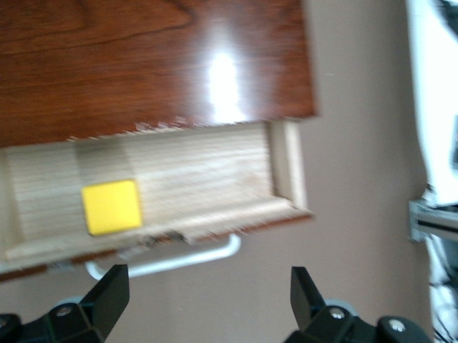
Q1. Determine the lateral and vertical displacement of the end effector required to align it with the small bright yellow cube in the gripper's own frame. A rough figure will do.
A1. 5 in to the left and 0 in up, roughly.

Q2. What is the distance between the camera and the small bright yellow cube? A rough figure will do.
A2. Roughly 12 in from the viewpoint.

